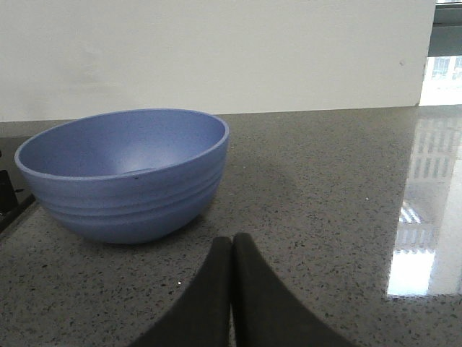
Based on this wrist cam shot, is the light blue bowl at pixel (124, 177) left of where the TCP is now? Yes or no? Yes.
How far is the light blue bowl in front of your fingers, counting only the gripper's forward direction? A rough figure will do. About 0.08 m.
